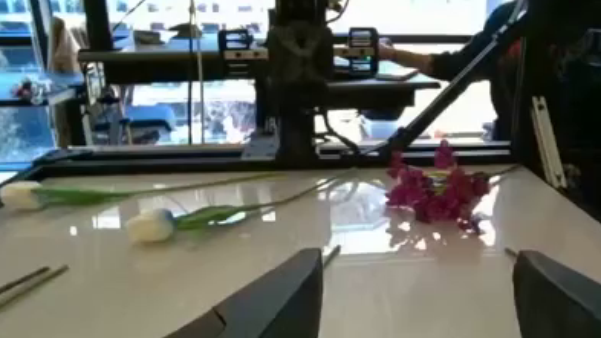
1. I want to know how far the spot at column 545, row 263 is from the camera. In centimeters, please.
Roughly 8.7cm.
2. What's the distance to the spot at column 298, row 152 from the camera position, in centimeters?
Its depth is about 78.0cm.
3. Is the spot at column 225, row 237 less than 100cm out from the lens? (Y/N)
Y.
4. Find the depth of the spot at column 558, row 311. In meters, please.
It's 0.079m away.
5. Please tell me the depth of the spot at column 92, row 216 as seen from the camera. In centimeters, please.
I'd estimate 63.0cm.
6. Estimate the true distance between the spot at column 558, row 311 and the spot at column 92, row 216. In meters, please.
My estimate is 0.623m.
